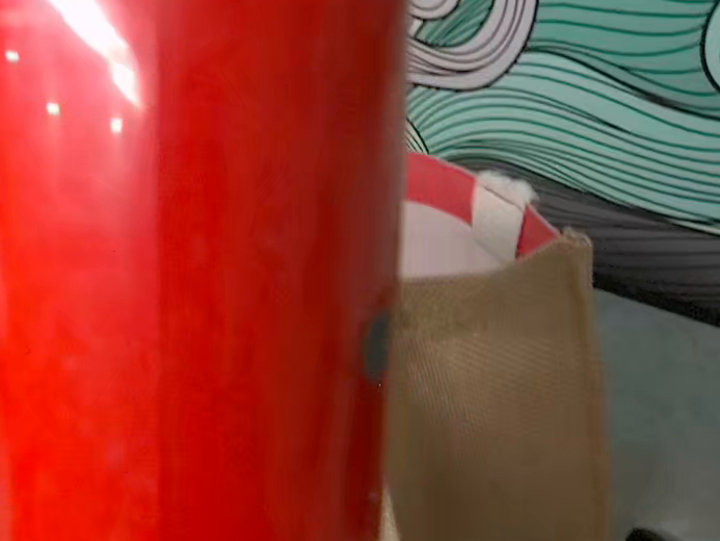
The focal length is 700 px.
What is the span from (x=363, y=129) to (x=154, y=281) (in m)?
0.020

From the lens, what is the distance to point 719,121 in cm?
59.6

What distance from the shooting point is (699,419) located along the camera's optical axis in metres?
0.556

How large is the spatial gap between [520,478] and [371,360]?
35.6cm

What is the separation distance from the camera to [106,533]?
0.055 m

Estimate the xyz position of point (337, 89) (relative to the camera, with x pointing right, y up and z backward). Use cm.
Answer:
(-0.2, 1.3, -5.5)

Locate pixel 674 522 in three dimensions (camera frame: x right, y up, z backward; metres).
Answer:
(0.187, -0.149, -0.495)

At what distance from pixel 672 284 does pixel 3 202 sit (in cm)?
68.1

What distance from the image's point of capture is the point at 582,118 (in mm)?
665

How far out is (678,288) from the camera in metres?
0.672

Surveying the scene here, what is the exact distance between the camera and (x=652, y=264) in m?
0.676

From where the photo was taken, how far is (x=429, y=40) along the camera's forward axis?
0.733 meters

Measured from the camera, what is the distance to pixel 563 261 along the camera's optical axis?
34.7 centimetres

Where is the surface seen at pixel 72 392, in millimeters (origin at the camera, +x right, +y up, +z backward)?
(-24, -9, -54)

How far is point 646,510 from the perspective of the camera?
1.658ft

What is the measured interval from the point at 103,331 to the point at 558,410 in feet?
1.183

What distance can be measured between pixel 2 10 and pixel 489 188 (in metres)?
0.346
